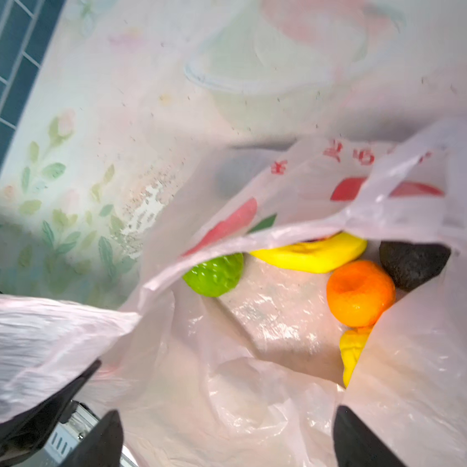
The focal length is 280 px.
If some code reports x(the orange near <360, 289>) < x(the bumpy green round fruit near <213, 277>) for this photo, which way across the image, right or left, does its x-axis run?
Left
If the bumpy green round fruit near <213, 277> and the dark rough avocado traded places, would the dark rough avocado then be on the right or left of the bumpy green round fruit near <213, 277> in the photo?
Left
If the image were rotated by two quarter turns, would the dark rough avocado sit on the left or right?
Left
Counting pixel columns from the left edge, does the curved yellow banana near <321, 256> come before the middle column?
No
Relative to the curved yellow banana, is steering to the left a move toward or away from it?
Away from
